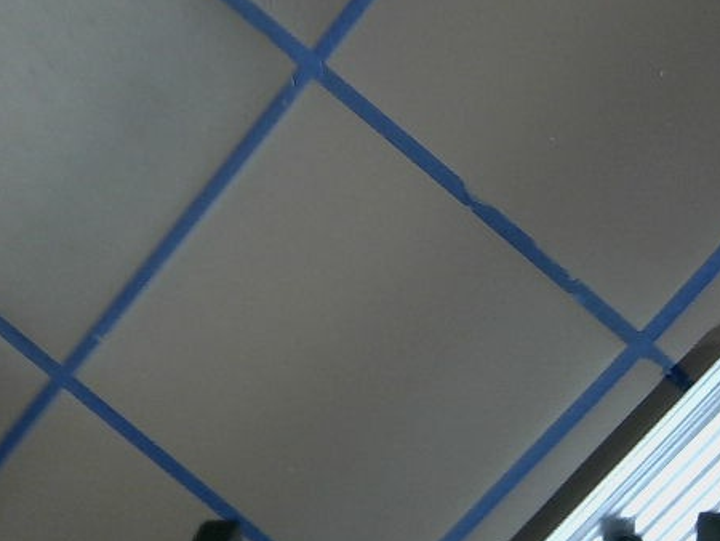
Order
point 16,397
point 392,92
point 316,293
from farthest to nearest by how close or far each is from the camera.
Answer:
point 16,397 → point 316,293 → point 392,92

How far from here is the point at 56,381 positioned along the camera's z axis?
1.525ft

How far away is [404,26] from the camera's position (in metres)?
0.398

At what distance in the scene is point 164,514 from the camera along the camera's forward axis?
46.9 cm

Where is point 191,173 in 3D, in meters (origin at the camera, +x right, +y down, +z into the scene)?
(-0.096, -0.055, 0.429)

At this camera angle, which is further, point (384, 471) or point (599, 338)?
point (384, 471)

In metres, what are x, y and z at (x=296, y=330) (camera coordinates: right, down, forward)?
(-0.037, 0.035, 0.436)

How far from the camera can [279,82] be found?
0.413m

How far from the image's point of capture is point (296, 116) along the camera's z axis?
0.415 metres

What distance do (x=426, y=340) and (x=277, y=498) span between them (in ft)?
0.445

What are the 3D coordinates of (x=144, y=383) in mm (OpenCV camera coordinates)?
(-129, 68, 456)

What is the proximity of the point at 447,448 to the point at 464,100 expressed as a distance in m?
0.200

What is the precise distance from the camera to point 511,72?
0.393 metres

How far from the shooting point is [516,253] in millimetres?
409

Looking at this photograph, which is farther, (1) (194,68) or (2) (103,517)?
(2) (103,517)

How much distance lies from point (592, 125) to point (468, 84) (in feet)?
0.232

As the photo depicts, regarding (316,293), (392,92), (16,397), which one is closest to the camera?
(392,92)

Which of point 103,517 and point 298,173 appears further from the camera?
point 103,517

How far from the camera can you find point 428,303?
0.422 metres

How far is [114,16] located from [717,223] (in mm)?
350

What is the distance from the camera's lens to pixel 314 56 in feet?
1.337

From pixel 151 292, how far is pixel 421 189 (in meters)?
0.170

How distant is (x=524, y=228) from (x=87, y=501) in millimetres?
318
